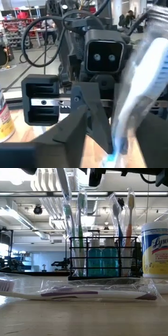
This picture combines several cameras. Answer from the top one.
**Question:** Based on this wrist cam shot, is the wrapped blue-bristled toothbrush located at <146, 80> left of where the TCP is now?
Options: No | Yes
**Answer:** No

